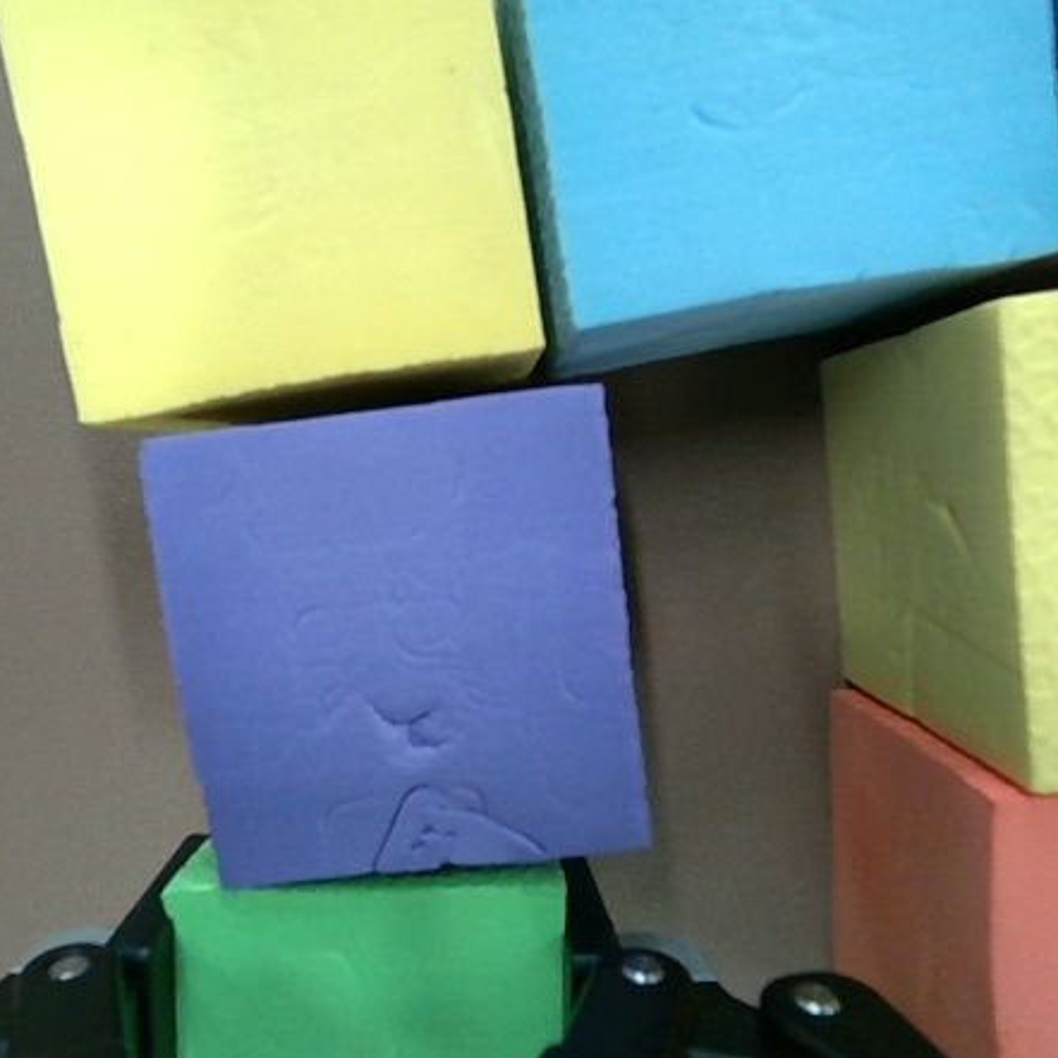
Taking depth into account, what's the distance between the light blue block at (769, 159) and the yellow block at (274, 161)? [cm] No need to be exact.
approx 6 cm
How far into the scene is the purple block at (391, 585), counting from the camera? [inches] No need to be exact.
Close to 5 in.
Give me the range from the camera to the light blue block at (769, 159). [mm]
Roughly 112 mm.
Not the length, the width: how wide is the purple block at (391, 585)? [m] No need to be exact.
Close to 0.06 m.
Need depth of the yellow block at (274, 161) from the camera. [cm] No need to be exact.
Estimated at 11 cm.
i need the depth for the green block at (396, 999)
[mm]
That's 122 mm.
